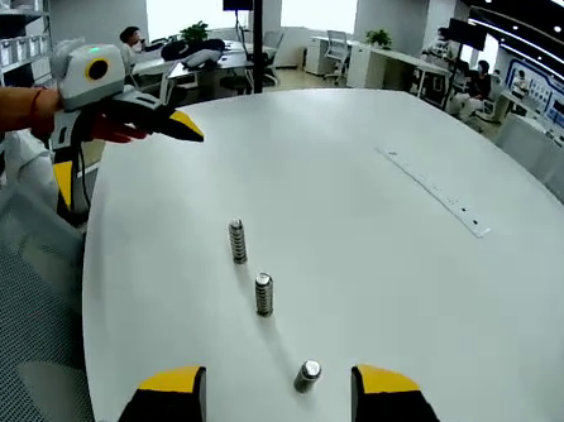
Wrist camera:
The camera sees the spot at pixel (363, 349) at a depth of 227 millimeters.
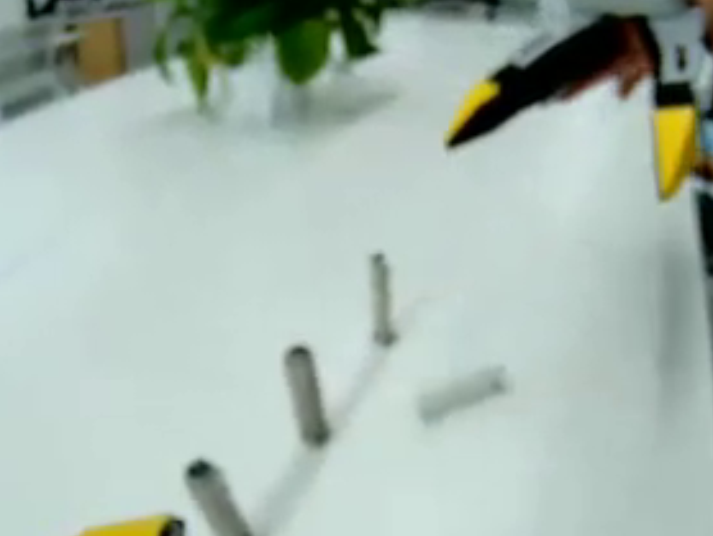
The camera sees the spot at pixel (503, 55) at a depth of 1146 millimeters.
